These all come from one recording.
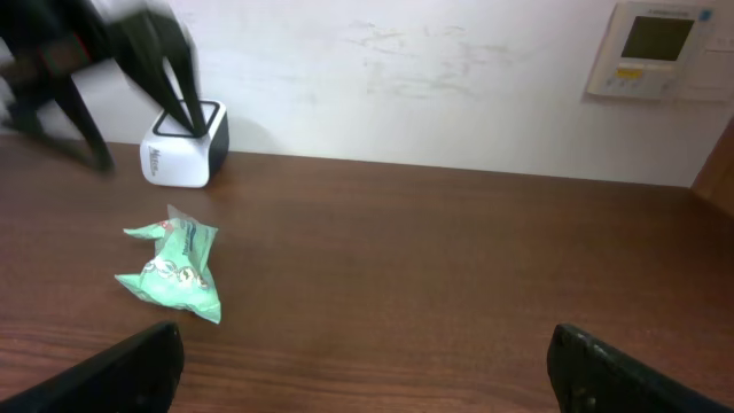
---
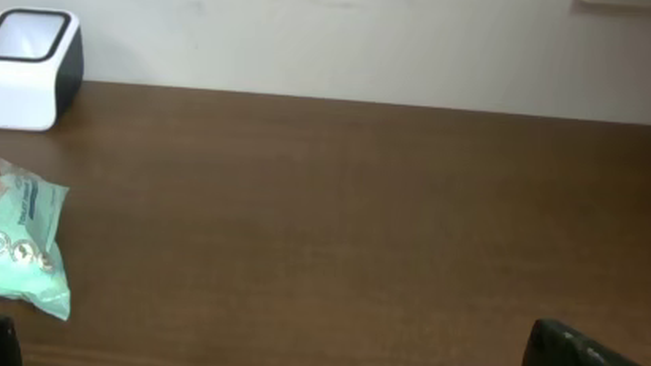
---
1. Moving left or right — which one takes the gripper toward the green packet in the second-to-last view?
Left.
